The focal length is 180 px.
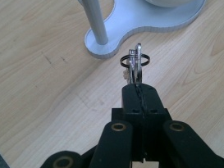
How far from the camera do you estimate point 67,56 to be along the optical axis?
30.8cm

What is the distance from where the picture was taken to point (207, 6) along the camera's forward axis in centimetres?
31.5

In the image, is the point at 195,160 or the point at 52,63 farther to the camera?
the point at 52,63

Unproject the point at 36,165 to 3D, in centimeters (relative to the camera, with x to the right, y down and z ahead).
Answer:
(-11.1, 12.0, 26.3)

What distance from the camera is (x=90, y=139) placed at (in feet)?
0.879

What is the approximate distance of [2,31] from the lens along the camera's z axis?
33.2 centimetres

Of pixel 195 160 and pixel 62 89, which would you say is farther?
pixel 62 89

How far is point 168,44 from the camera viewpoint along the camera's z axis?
30.1 centimetres

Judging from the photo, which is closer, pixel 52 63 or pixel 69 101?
pixel 69 101

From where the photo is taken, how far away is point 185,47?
0.974 ft

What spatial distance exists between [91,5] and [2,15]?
22.7cm

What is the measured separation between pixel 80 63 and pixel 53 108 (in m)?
0.086

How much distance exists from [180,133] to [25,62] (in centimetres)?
30.5

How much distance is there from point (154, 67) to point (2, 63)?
26.1cm

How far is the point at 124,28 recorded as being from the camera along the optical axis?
0.301 metres

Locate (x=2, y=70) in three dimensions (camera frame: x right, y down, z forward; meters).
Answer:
(-0.187, -0.022, 0.310)

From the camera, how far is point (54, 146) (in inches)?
10.59
